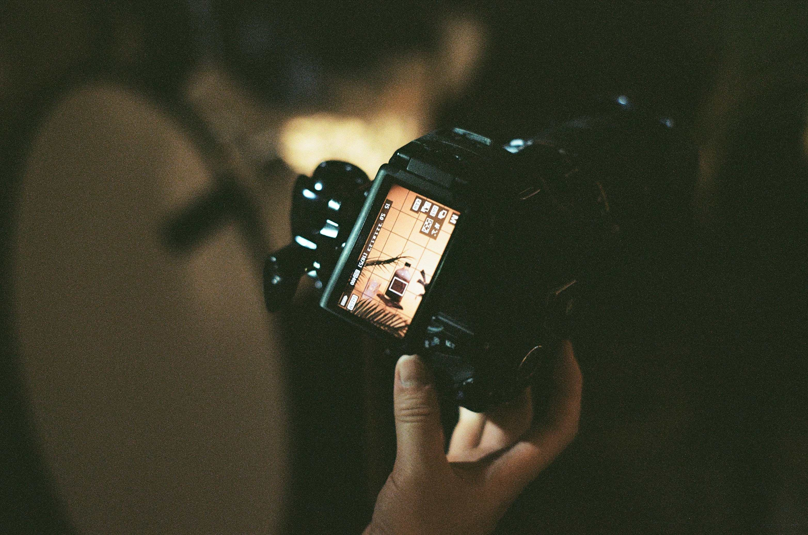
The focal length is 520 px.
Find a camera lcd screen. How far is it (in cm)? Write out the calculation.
Pixel: (398, 260)
Edge pixels: (369, 321), (426, 198)
Size in pixels = √((426 - 369)² + (321 - 198)²) = 136 px
Physical size ≈ 6.2 cm
Distance = focal length × physical size / size in pixels = 520 × 6.2 / 136 = 23.7 cm
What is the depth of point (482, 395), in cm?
25.6
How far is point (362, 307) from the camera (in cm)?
24.2
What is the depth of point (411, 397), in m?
0.258
